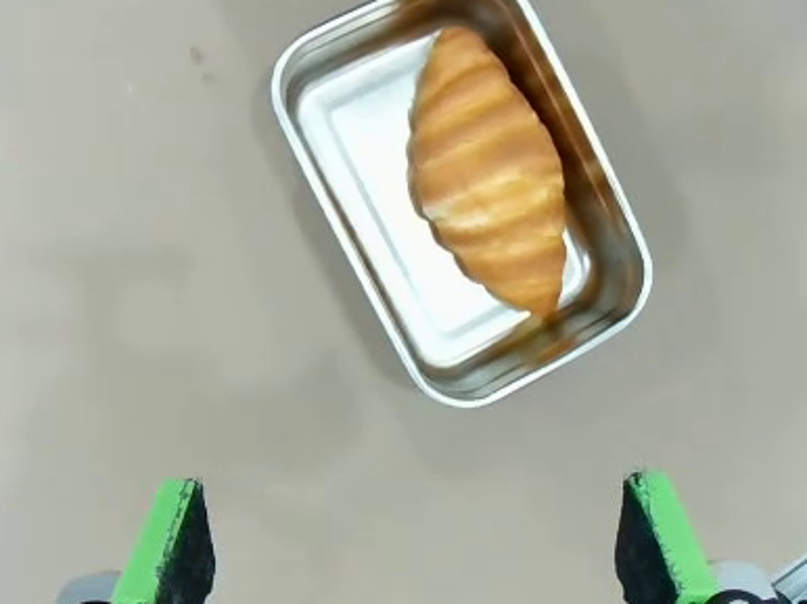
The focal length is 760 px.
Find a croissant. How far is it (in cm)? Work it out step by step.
Position in the image: (486, 170)
Opposite edges: (486, 44), (486, 287)
Apparent size = 287 − 44 = 243 px
True size ≈ 11.7 cm
Distance from the camera = focal length × true size ÷ apparent size = 760 × 11.7 ÷ 243 = 36.6 cm
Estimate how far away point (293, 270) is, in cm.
37.5
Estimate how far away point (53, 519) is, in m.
0.36
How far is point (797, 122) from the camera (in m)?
0.41
